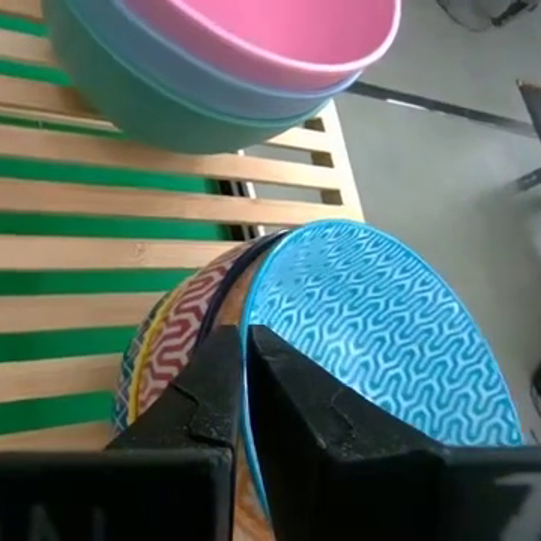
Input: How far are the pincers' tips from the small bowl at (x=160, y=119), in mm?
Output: Close to 125 mm.
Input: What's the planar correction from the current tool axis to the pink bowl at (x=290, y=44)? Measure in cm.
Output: It's 3.0 cm to the right and 7.6 cm up in the gripper's frame.
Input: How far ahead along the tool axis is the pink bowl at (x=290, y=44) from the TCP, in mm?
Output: That'd be 167 mm.
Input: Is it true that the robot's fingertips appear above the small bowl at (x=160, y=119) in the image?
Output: No.
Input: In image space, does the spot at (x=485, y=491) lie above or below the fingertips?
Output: The spot at (x=485, y=491) appears below the fingertips in the camera image.
